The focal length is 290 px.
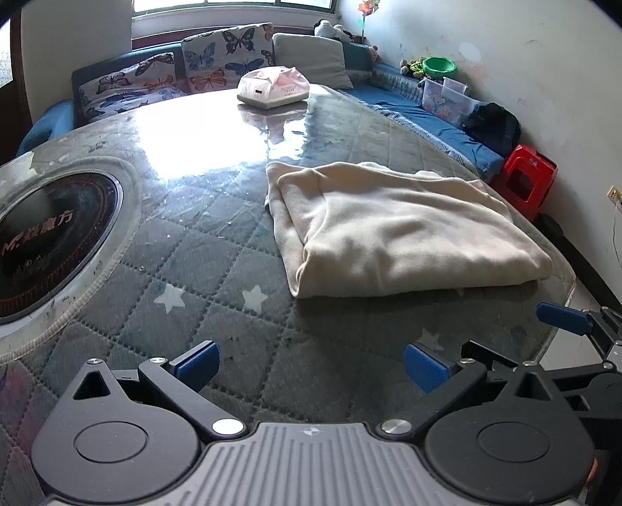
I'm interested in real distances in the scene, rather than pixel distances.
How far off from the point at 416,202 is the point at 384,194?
0.118 ft

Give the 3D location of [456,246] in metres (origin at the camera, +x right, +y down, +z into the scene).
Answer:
(0.125, -0.023, 0.224)

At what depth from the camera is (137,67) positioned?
3.617ft

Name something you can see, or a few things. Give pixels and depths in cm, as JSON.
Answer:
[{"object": "quilted counter", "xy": [218, 249], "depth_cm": 21.6}, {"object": "folded cream garment", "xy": [403, 233], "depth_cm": 22.3}]

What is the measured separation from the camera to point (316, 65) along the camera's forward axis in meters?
1.666

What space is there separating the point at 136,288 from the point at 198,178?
14.7 centimetres

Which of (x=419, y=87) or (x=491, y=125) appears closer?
(x=491, y=125)

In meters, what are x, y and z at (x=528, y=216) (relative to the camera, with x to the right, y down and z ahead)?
(1.308, -0.342, 1.350)

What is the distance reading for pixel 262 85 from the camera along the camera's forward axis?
16.21 inches

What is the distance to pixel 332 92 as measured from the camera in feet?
1.869

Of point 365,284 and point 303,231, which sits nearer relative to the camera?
point 365,284

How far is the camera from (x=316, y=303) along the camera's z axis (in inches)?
7.74

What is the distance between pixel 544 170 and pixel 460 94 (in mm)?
750

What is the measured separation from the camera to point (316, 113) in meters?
0.453

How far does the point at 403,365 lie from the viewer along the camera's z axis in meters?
0.173

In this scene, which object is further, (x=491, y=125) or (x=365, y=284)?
(x=491, y=125)

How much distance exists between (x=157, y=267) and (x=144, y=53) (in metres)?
1.829

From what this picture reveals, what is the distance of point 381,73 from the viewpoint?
1930 millimetres
